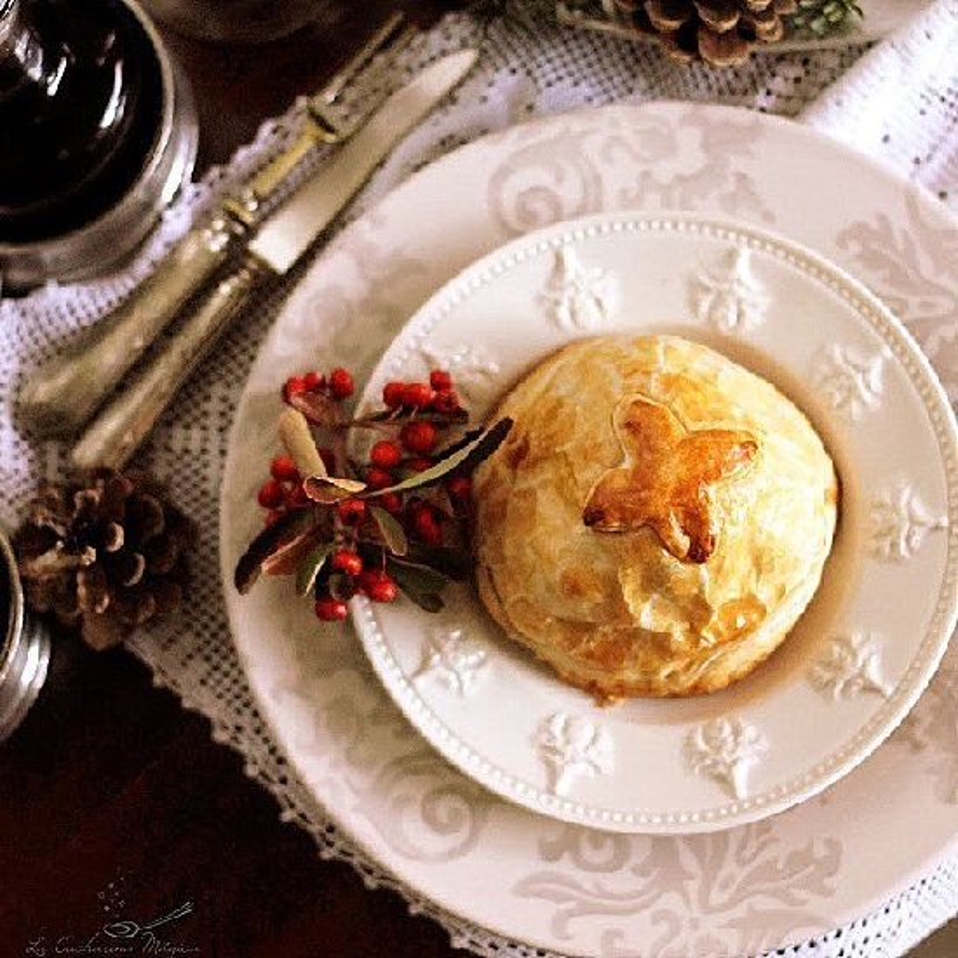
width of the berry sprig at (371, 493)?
Roughly 8.0 centimetres.
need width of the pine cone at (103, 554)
6.1 centimetres wide.
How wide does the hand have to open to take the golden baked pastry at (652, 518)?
Close to 11.7 centimetres.
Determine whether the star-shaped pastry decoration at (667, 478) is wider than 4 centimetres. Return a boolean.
True
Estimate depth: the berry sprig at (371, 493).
Around 68.9 centimetres.
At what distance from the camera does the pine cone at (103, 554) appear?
Estimated at 72.9 centimetres.
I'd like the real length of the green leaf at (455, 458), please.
Estimated 5.0 centimetres.
